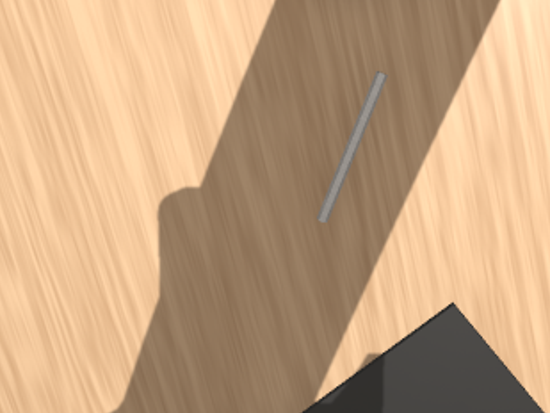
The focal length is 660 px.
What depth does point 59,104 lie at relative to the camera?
0.239 m

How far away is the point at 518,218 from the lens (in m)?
0.225

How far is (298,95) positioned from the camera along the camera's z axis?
0.226 metres

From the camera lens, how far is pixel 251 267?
9.61 inches

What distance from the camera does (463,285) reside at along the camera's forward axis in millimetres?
234

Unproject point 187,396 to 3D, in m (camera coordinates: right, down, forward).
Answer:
(-0.032, 0.072, 0.261)

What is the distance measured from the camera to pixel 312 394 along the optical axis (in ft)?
0.832

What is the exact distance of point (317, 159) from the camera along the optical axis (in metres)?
0.230

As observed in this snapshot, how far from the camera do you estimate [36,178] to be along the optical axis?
247 mm

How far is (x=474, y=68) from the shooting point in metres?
0.215
